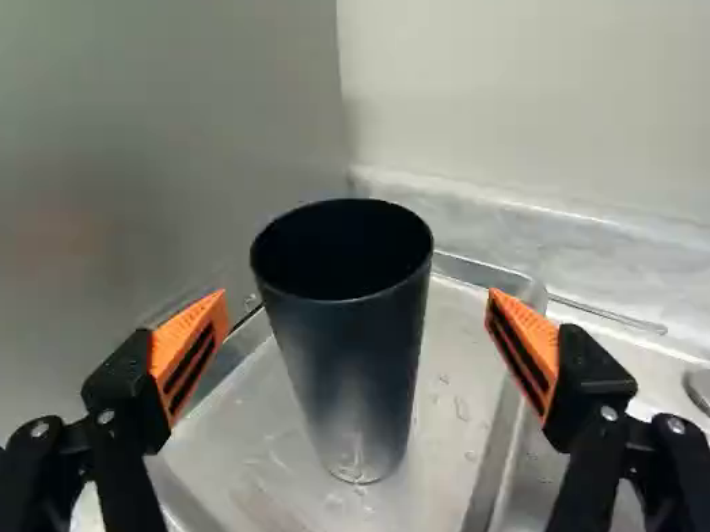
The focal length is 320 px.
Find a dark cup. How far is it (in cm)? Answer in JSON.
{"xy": [349, 360], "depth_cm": 13.9}
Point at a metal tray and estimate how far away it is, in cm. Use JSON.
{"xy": [451, 395], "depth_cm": 25.3}
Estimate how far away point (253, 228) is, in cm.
29.2
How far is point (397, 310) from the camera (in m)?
0.132
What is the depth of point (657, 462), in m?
0.097
